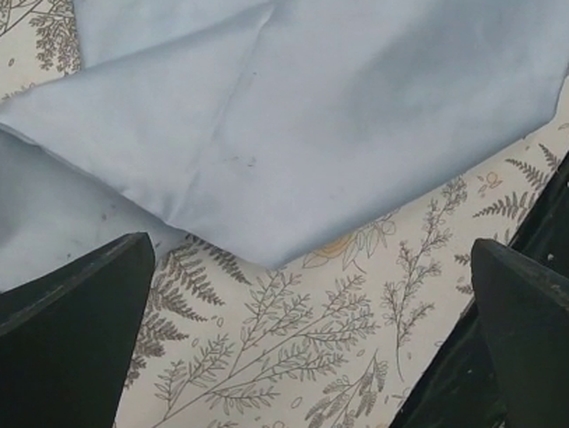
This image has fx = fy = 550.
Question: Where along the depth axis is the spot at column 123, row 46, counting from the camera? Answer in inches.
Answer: 10.8 in.

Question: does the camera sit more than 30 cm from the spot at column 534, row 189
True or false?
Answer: True.

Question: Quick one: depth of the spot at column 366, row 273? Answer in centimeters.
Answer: 32.7 cm.

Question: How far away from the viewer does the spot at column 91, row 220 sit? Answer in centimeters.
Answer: 28.1 cm.

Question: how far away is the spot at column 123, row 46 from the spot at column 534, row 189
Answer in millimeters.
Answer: 268 mm.

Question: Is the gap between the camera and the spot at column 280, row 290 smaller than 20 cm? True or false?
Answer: False.

